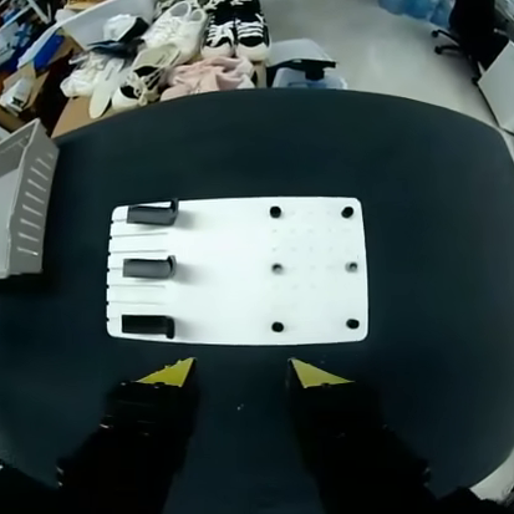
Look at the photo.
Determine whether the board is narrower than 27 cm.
yes
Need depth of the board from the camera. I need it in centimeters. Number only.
27.4
